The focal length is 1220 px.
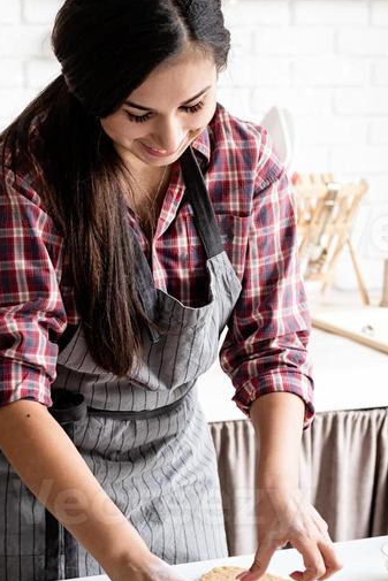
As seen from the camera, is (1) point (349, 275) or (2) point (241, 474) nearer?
(2) point (241, 474)

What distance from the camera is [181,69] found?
4.75 feet

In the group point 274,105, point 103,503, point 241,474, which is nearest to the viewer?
point 103,503

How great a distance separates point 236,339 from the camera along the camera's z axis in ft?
5.89

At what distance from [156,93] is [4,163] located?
0.85ft

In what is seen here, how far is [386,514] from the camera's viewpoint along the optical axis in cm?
278

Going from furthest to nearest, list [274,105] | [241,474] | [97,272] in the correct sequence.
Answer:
[274,105] → [241,474] → [97,272]

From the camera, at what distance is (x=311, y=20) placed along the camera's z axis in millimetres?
3303

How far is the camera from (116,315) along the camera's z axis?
5.32ft

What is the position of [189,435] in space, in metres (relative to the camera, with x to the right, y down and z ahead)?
(-0.01, 0.22, 1.88)

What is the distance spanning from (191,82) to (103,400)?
1.64ft

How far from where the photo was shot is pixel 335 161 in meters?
3.39

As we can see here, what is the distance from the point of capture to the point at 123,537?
4.37 ft

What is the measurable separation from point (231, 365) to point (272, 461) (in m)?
0.24

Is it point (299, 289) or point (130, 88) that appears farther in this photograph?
point (299, 289)

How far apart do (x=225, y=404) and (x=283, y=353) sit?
2.76ft

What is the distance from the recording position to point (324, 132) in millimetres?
3368

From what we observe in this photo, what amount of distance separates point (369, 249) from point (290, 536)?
2071mm

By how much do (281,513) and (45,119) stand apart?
1.99 ft

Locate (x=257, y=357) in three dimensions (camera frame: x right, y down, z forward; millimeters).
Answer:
(89, 94, 1736)

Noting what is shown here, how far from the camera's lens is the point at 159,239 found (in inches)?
67.5

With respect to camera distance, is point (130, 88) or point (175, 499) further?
point (175, 499)

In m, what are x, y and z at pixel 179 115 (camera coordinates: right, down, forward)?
(-0.02, -0.21, 1.49)
